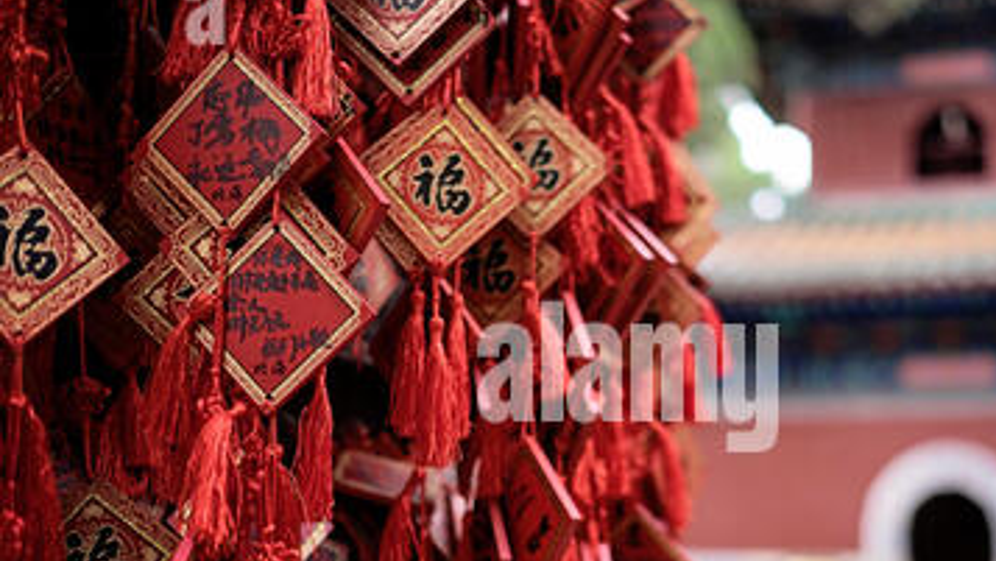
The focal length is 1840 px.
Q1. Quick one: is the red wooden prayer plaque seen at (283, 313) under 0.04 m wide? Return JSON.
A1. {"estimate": false}

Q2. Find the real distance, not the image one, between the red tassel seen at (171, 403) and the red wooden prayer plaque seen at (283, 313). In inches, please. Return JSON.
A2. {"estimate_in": 3.1}

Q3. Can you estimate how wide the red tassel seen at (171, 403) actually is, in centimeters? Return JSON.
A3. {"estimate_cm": 2.6}

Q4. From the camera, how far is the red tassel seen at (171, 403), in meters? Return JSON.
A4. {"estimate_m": 1.007}

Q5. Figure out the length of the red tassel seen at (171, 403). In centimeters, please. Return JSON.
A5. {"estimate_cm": 10.8}

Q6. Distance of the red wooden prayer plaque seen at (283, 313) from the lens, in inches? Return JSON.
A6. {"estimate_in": 39.6}

